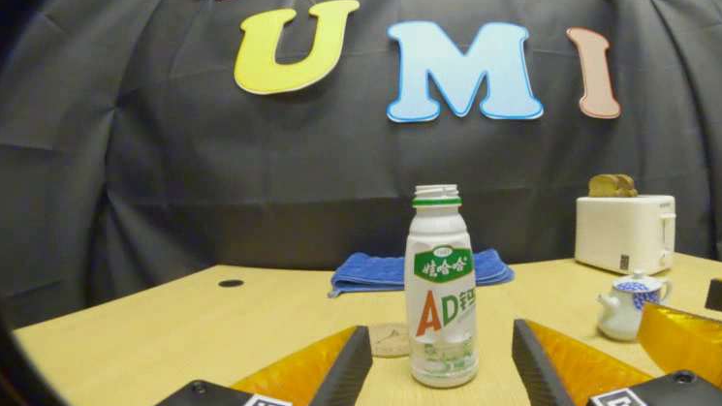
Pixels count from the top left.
Question: From this vantage point, how far off is the spot at <486, 346>? Measure in cm.
Answer: 31.5

Question: In terms of depth, which comes first from the camera: the spot at <501, 39> or the spot at <518, 299>?
Answer: spot at <518, 299>

Question: What's the 3D distance the spot at <518, 299> to the spot at <354, 65>? Measure in cm.
Answer: 69.6

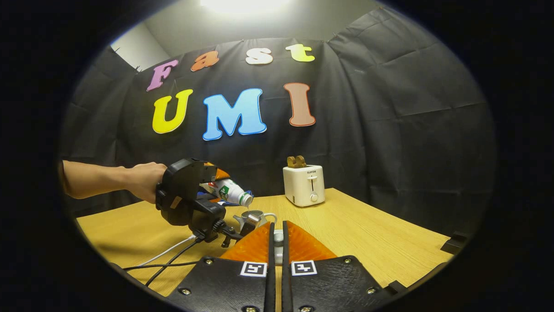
Question: From this vantage point, how far off is the spot at <317, 147>? Measure in cm.
Answer: 77.0

Question: In terms of depth, which comes first from the camera: the spot at <391, 103> or the spot at <181, 70>?
Answer: spot at <391, 103>

Question: What's the 3D distance the spot at <317, 147> to the spot at <318, 194>? Measure in cm.
Answer: 34.9

